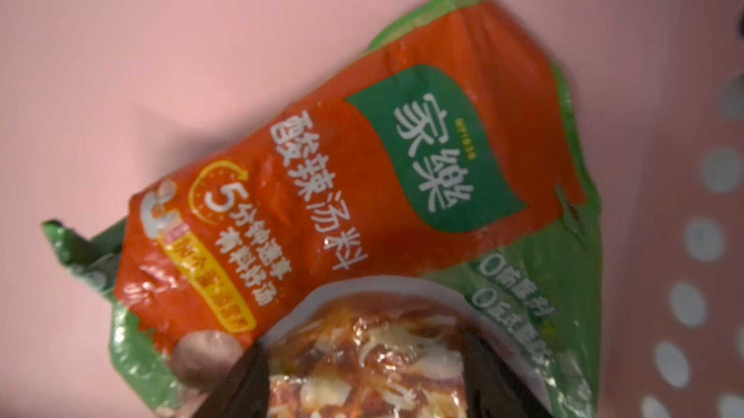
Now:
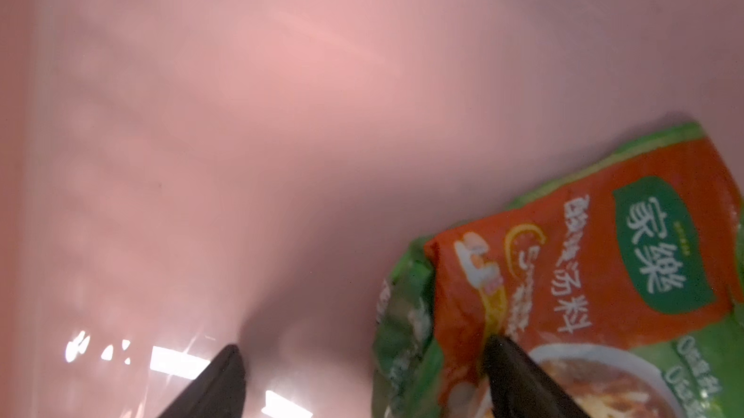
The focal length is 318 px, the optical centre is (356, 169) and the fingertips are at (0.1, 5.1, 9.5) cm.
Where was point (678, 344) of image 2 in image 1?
[479, 265]
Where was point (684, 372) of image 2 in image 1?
[499, 294]
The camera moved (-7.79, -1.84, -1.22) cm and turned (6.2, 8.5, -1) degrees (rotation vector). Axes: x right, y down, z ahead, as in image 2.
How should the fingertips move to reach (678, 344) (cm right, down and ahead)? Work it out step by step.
In image 1: (479, 265)
Lens distortion: small
Corrected for the turn = (479, 265) rotated by (-6.2, -8.5, 1) degrees = (429, 300)
Parallax in x = 429 - 678 = -249 px
Pixels from centre = 429 - 356 = 73 px
Depth = (focal length × move right - pixels from centre × move ahead) / parallax = (318 × (-7.79) - 73 × (-1.22)) / (-249) = (-2477.22 - (-89.06)) / (-249) = -2388.16 / (-249) = 9.6 cm
Right of the camera ≈ 9.7 cm
Down from the camera ≈ 4.9 cm
Offset = (right, down, depth) - fingertips = (9.7, 4.9, 9.6) - (0.1, 5.1, 9.5) = (9.6, -0.2, 0.1) cm
Would closing now pinch that exact spot? no
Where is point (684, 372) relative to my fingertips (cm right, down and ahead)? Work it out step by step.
In image 1: (499, 294)
Lens distortion: small
Corrected for the turn = (499, 294) rotated by (-6.2, -8.5, 1) degrees = (448, 330)
Parallax in x = 448 - 684 = -236 px
Pixels from centre = 448 - 356 = 92 px
Depth = (focal length × move right - pixels from centre × move ahead) / parallax = (318 × (-7.79) - 92 × (-1.22)) / (-236) = (-2477.22 - (-112.24)) / (-236) = -2364.98 / (-236) = 10.0 cm
Right of the camera ≈ 10.4 cm
Down from the camera ≈ 6.0 cm
Offset = (right, down, depth) - fingertips = (10.4, 6.0, 10.0) - (0.1, 5.1, 9.5) = (10.3, 0.9, 0.5) cm
Would closing now pinch that exact spot? no
